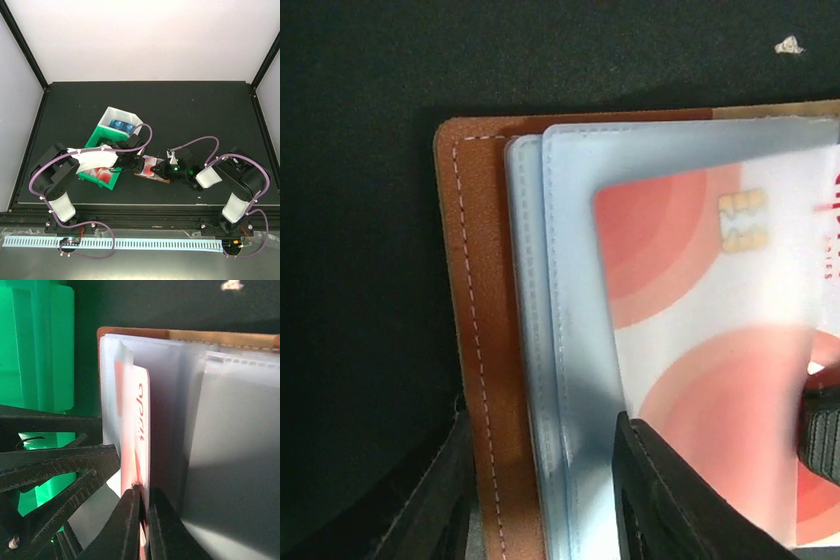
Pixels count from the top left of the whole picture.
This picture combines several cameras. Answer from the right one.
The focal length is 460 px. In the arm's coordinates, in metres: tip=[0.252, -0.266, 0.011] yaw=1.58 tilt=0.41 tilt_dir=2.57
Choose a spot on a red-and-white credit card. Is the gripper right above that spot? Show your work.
Red-and-white credit card: at (727, 349)
Going straight down, the gripper lands at: (544, 442)
Error right in the image: about 0.037 m
Error up in the image: about 0.020 m
Image right, in the arm's axes = (cos(yaw), sin(yaw)) = (cos(1.58), sin(1.58)) = (-0.009, 1.000)
Image up, in the arm's axes = (-sin(yaw), cos(yaw)) = (-1.000, -0.009)
Move = error right * image right + error up * image up = 0.037 * (-0.009, 1.000) + 0.020 * (-1.000, -0.009) = (-0.020, 0.037) m
New position = tip + move = (0.252, -0.266) + (-0.020, 0.037) = (0.232, -0.229) m
Length of the move = sqrt((-0.020)^2 + 0.037^2) = 0.042 m
Lined up (within 0.02 m)? 0.042 >= 0.02, so no
